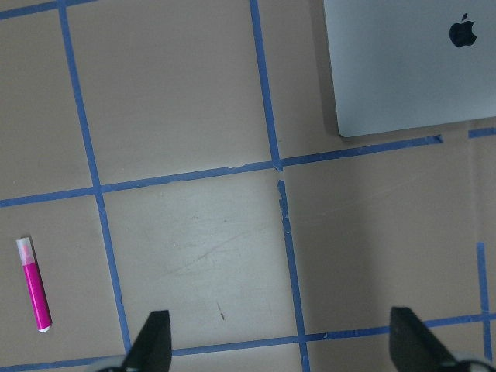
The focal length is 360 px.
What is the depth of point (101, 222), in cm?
48.5
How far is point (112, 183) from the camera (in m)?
0.478
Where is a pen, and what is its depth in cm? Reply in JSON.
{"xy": [32, 273], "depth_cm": 49.0}
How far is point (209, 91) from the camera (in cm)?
45.6
